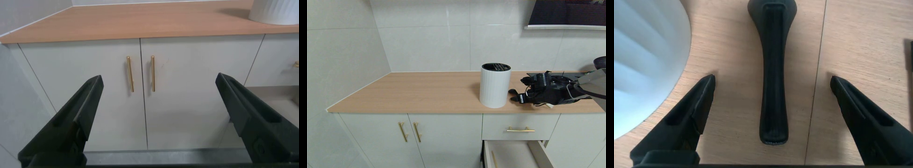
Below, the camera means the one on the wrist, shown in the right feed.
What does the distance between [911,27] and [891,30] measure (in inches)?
0.78

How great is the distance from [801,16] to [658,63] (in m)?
0.128

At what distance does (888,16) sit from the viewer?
0.143 m

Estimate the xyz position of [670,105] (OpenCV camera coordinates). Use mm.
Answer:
(-77, 18, 127)

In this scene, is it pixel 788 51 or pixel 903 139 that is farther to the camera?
pixel 788 51

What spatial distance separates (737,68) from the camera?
0.133 metres

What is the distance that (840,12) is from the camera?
14.5cm

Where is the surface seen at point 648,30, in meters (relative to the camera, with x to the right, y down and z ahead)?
(-0.075, -0.035, 0.100)

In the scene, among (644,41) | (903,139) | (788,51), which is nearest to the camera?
(903,139)

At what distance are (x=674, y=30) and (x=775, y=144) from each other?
12.0 cm

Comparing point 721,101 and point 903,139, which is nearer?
point 903,139

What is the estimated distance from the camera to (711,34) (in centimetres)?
14.0

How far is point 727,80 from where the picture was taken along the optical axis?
13.1cm

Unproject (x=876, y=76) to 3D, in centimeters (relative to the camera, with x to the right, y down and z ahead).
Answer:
(9.9, -0.7, 13.2)

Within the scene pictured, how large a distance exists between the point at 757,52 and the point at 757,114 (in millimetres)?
55

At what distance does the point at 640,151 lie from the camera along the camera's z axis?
2.43 inches

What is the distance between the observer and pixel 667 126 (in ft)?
0.241

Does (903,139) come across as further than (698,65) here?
No

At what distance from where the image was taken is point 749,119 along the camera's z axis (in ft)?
0.411

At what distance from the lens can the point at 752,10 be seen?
140 millimetres

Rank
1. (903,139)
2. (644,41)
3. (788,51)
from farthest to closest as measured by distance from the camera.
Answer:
(788,51) > (644,41) > (903,139)

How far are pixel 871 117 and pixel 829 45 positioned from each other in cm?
7.6

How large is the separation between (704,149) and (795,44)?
117 mm
